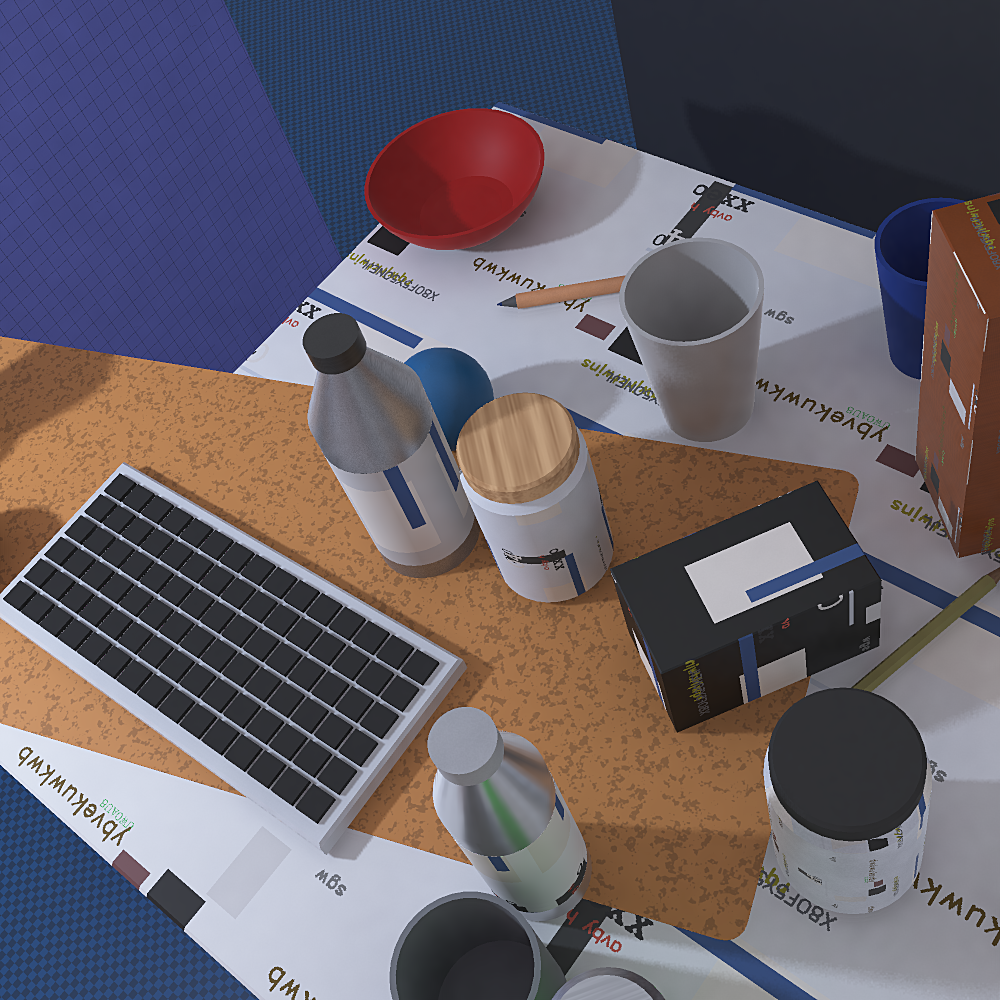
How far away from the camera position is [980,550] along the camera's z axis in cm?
71.4

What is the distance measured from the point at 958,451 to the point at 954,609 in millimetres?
91

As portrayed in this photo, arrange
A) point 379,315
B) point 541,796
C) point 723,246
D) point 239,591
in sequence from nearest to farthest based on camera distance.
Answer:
point 541,796 → point 723,246 → point 239,591 → point 379,315

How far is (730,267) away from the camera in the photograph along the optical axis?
752mm

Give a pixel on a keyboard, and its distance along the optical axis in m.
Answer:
[231,651], 0.770 m

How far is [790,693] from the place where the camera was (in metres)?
0.695

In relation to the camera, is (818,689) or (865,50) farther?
(865,50)

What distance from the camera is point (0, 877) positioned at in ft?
4.934

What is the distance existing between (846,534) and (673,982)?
23.8cm

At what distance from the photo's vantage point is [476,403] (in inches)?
31.38

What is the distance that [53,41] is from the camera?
1091 millimetres

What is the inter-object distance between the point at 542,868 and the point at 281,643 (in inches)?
9.38

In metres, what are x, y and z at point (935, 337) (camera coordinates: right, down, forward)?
(0.218, -0.081, 0.647)

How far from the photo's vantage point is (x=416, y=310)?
36.16 inches

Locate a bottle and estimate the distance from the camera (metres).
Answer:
[388, 451], 0.686 metres

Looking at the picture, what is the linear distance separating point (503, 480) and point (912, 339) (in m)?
0.270

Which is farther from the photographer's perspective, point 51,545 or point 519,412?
point 51,545

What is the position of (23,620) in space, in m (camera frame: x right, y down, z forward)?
(-0.304, 0.077, 0.822)

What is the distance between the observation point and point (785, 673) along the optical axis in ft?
2.247
